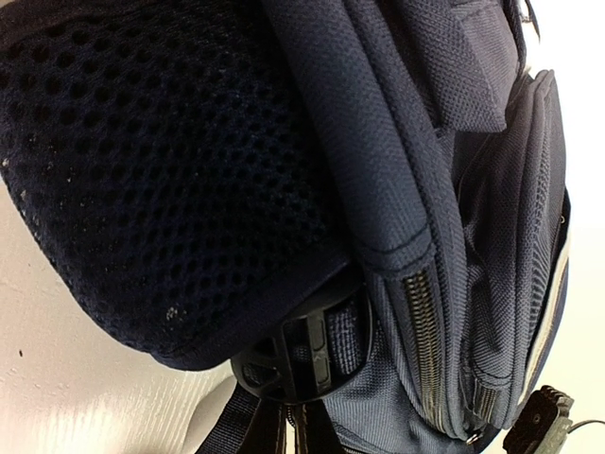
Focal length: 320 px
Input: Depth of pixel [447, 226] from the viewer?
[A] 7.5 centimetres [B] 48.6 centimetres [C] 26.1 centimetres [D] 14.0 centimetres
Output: A
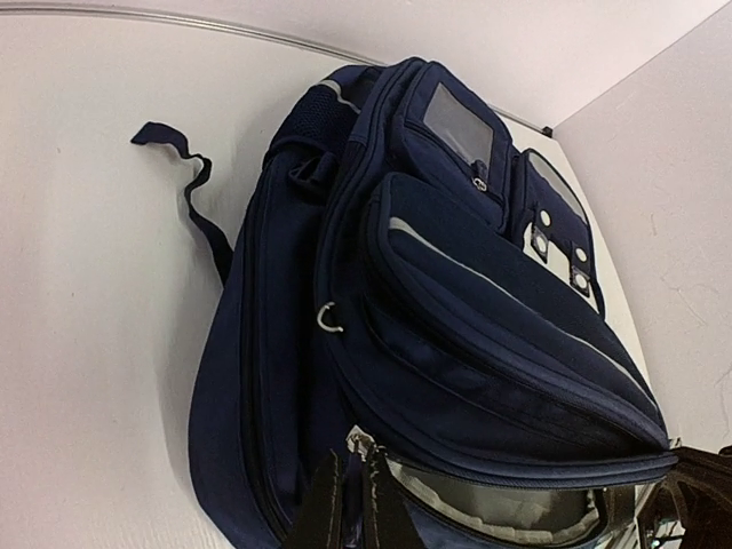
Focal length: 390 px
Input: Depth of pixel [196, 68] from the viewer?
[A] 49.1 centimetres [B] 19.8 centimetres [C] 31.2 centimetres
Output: C
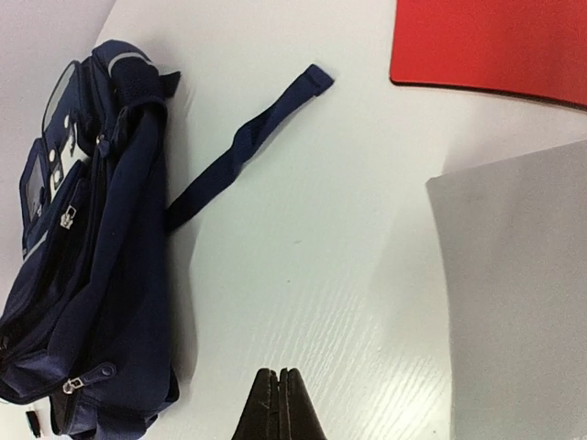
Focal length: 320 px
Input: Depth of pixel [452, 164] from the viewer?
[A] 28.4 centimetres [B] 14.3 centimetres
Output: B
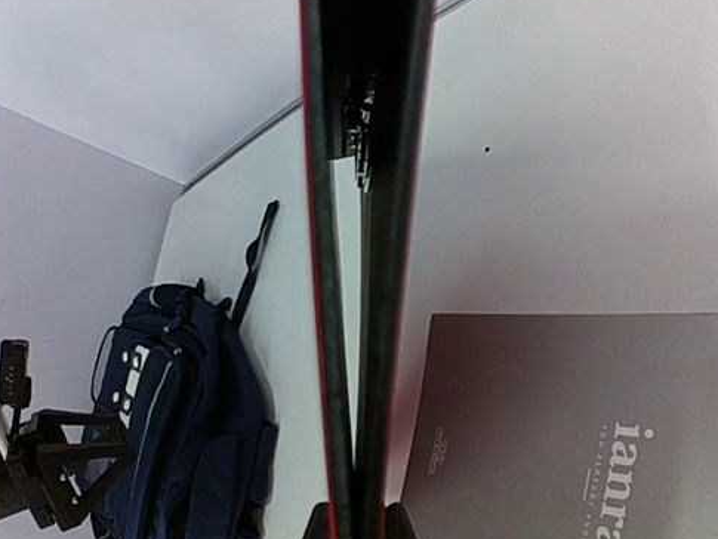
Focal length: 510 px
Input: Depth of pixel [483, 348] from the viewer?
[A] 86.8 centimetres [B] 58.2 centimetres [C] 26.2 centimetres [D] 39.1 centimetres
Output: C
